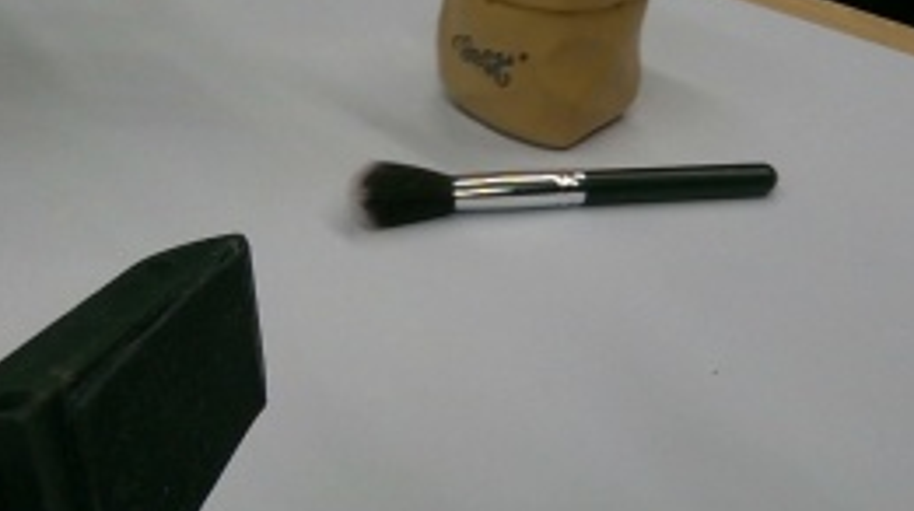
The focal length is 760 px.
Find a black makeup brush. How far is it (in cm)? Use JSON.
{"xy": [407, 194], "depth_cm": 25.2}
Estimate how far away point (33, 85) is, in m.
0.32
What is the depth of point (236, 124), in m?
0.30
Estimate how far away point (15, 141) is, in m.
0.28
